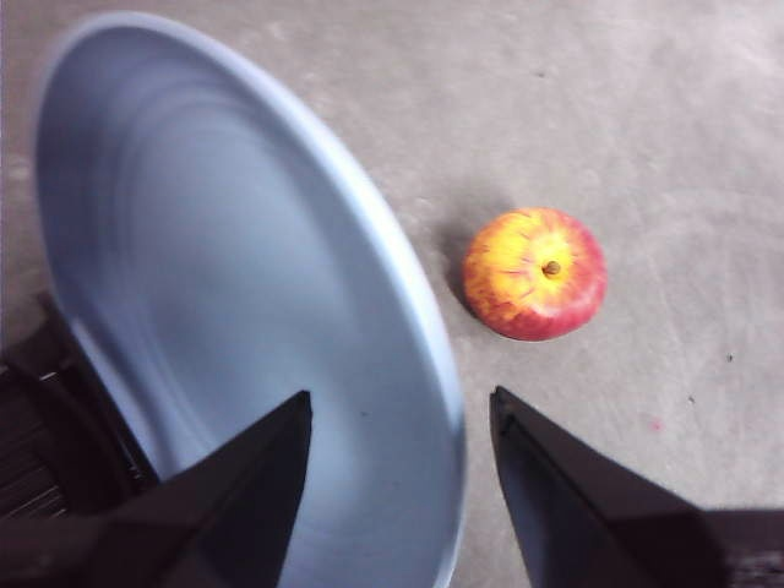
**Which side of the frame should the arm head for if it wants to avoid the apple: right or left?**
Left.

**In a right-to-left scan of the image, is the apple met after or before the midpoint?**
Before.

